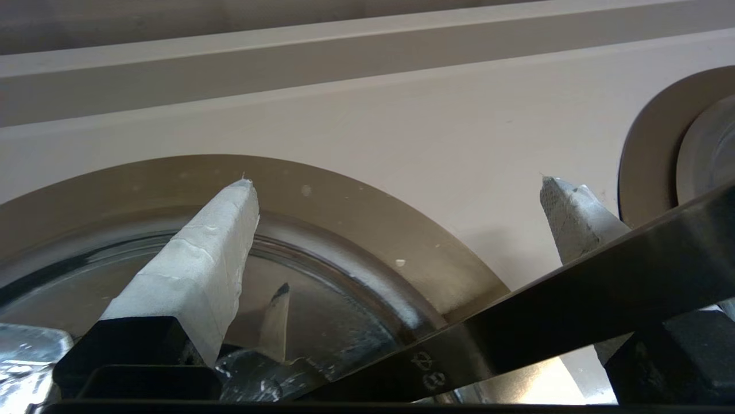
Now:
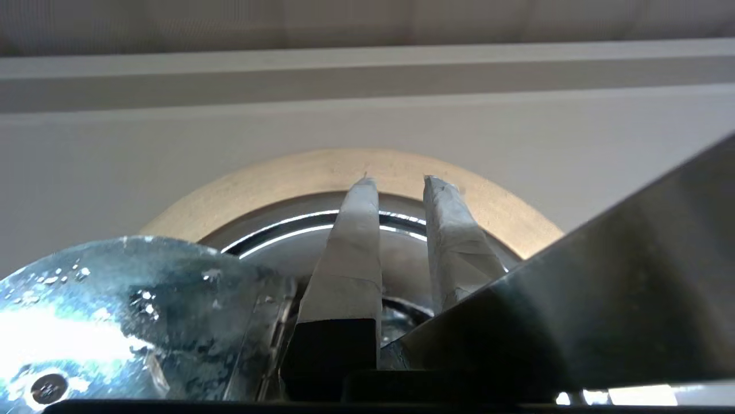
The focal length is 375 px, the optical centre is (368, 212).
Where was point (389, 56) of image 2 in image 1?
[203, 40]
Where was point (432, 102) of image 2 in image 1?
[275, 93]
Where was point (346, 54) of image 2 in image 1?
[148, 43]
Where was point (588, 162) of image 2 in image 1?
[464, 136]
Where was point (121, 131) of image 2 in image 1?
out of view
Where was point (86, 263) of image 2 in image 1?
out of view
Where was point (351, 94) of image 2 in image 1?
[172, 92]
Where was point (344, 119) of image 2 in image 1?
[164, 123]
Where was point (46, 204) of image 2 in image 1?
out of view
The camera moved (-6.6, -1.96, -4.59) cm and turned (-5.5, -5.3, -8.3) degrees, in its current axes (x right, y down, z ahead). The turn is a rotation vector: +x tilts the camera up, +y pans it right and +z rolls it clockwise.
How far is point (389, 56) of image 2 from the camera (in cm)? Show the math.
In image 1: (203, 40)
Lens distortion: small
With the camera's turn undone = (203, 40) rotated by (5.5, 5.3, 8.3) degrees = (265, -19)
Parallax in x = 265 - 389 = -124 px
Pixels from centre = 265 - 368 = -103 px
Depth = (focal length * move right - pixels from centre * move ahead) / parallax = (375 * (-6.6) - (-103) * (-4.59)) / (-124) = (-2475 - 472.77) / (-124) = -2947.77 / (-124) = 23.8 cm
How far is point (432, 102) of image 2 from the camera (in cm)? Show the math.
In image 1: (275, 93)
Lens distortion: small
With the camera's turn undone = (275, 93) rotated by (5.5, 5.3, 8.3) degrees = (329, 44)
Parallax in x = 329 - 432 = -103 px
Pixels from centre = 329 - 368 = -39 px
Depth = (focal length * move right - pixels from centre * move ahead) / parallax = (375 * (-6.6) - (-39) * (-4.59)) / (-103) = (-2475 - 179.01) / (-103) = -2654.01 / (-103) = 25.8 cm
